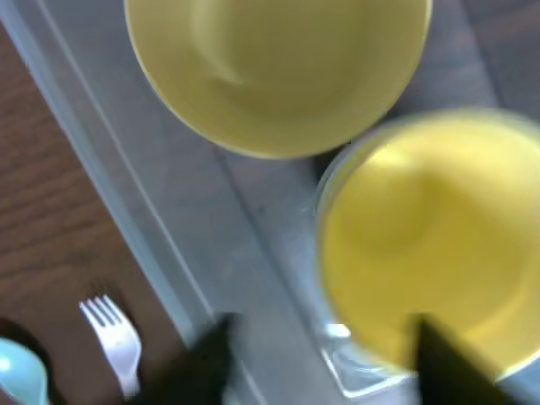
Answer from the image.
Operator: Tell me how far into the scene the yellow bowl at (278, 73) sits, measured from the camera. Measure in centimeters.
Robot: ~19 cm.
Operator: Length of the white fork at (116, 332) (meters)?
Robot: ~0.06 m.
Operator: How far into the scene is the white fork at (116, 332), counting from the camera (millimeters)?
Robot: ~239 mm.
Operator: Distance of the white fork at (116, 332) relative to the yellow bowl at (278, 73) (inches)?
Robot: ~8 in.
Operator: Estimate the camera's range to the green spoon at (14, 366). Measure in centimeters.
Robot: ~24 cm.
